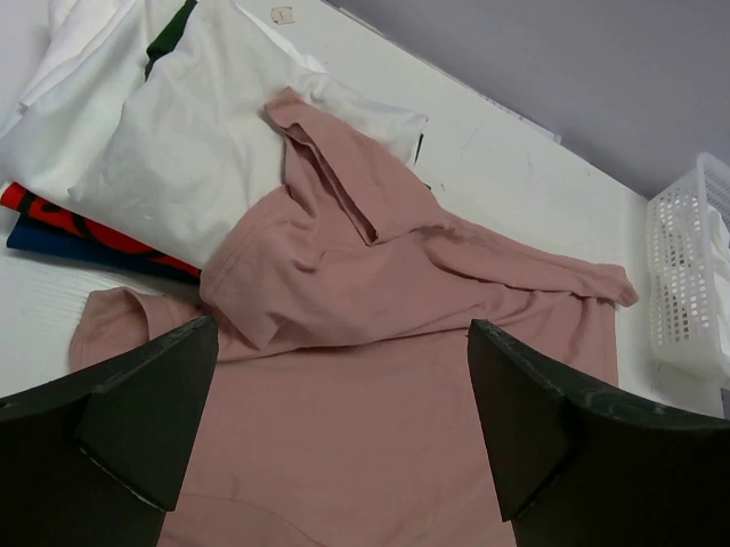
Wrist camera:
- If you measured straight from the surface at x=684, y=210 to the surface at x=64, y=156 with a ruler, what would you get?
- 787 mm
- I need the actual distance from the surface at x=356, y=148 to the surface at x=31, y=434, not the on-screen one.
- 328 mm
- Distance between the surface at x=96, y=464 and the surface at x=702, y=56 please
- 723 mm
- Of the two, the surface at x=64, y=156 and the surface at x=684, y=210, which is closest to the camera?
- the surface at x=64, y=156
